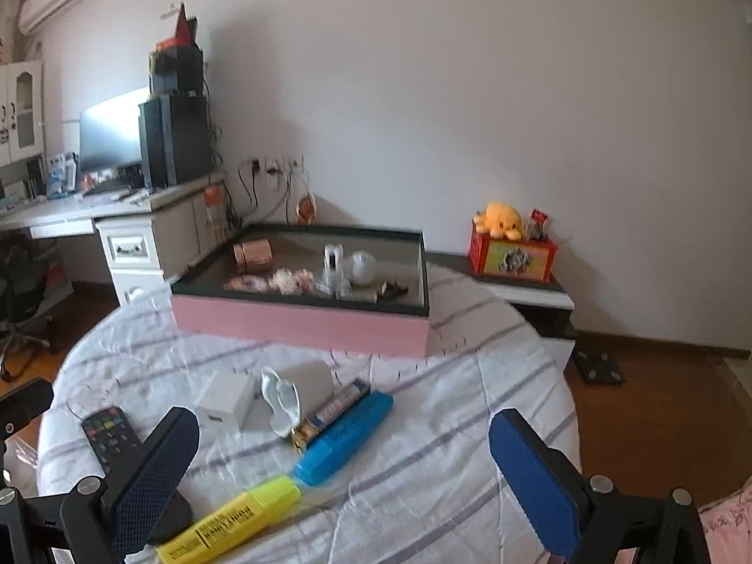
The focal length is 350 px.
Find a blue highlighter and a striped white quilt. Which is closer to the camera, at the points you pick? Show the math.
Blue highlighter: pixel (346, 438), depth ≈ 23.7 cm
Striped white quilt: pixel (405, 519), depth ≈ 18.8 cm
Comparison: 18.8 < 23.7
Closer to the camera: striped white quilt
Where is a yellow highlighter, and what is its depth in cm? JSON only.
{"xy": [230, 522], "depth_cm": 17.4}
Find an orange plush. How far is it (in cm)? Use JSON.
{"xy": [500, 221], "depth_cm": 113.9}
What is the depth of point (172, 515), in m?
0.171
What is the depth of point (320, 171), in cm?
135.1
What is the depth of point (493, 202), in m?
1.178
